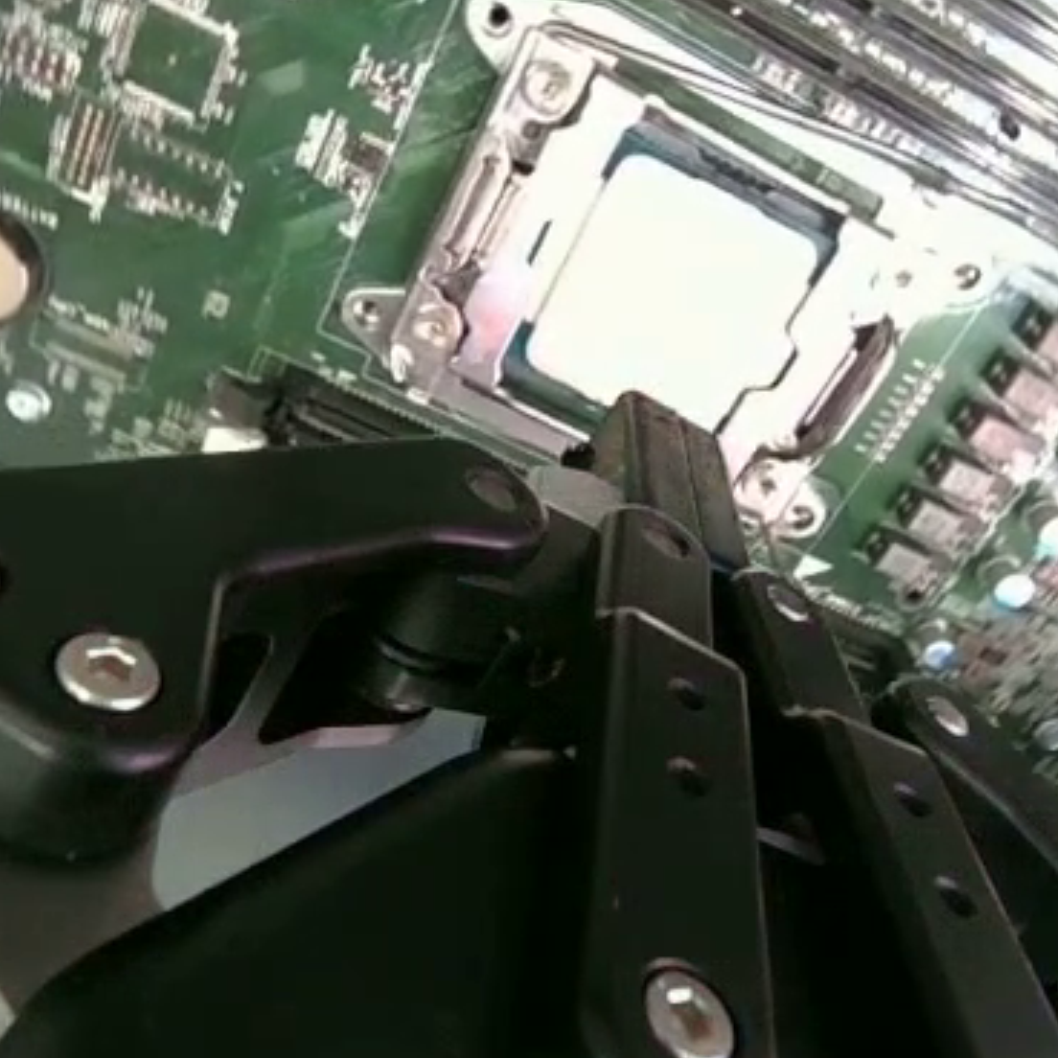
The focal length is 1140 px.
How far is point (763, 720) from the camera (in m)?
0.110
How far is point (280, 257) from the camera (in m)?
0.207
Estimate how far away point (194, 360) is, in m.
0.217
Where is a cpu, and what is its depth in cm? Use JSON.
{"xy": [674, 288], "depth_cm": 20.1}
